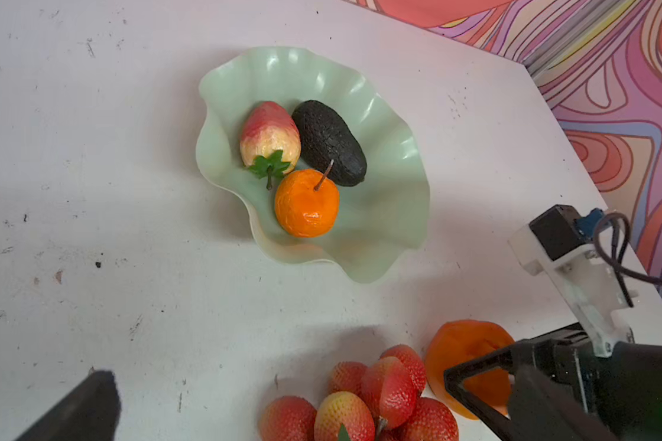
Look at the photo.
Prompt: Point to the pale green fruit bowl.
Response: (388, 190)

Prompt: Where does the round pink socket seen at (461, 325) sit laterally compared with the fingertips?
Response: Not in view.

